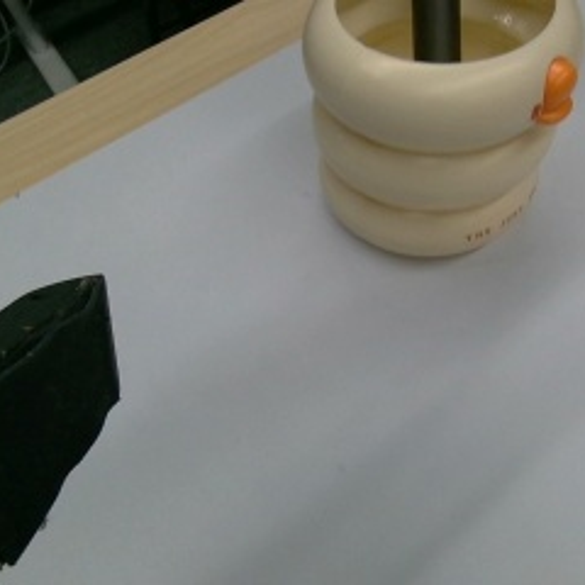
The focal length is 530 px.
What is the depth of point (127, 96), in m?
0.362
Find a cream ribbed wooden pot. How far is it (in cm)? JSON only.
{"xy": [435, 132], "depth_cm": 17.8}
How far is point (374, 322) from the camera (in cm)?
23.3
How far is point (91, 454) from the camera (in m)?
0.211
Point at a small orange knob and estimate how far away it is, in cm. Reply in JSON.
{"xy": [554, 108], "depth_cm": 17.8}
